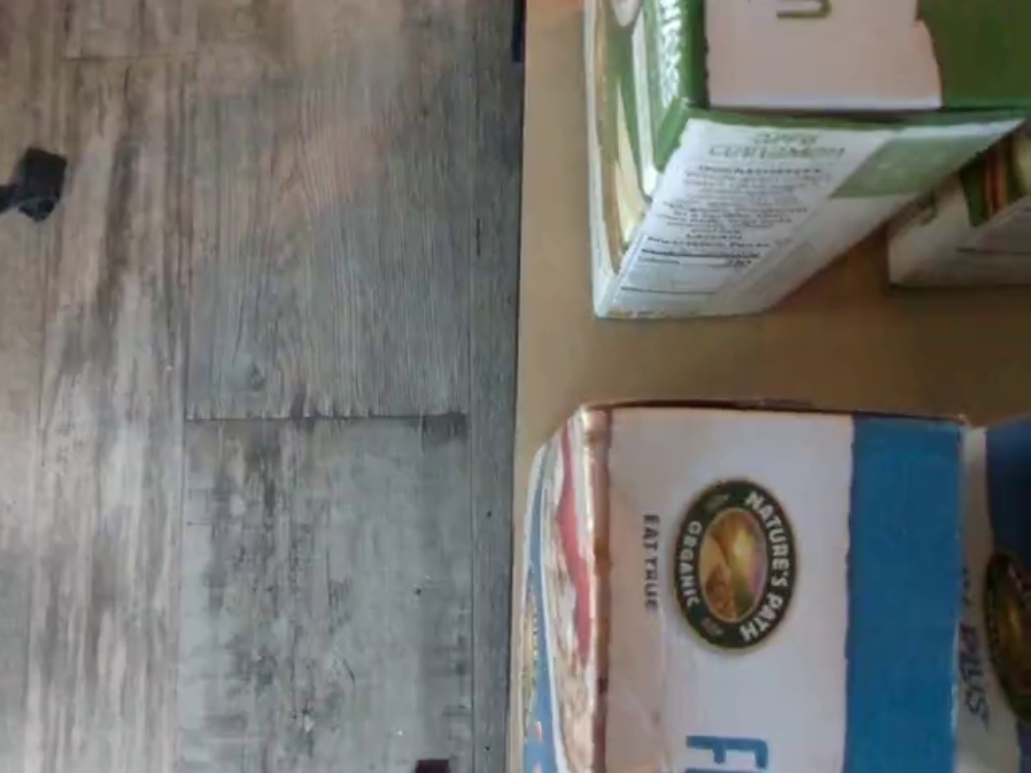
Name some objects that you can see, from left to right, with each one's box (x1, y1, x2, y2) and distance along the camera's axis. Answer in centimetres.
- blue and white cereal box: [511, 404, 965, 773]; 16.9 cm
- green and white box: [585, 0, 1031, 317]; 18.7 cm
- green and white box: [889, 129, 1031, 287]; 30.0 cm

